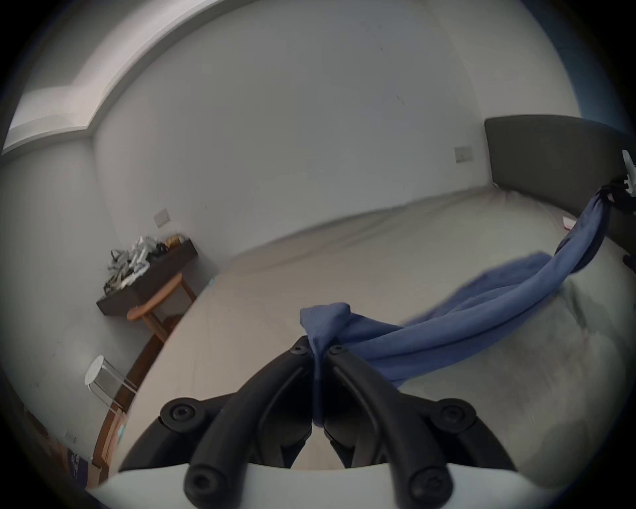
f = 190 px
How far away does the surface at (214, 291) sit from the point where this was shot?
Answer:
About 81.8 cm
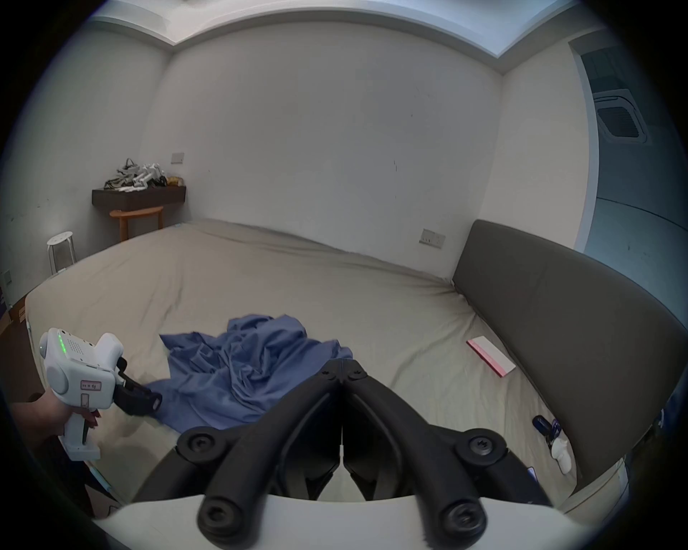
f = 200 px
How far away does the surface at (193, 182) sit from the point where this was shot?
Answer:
About 125.6 cm
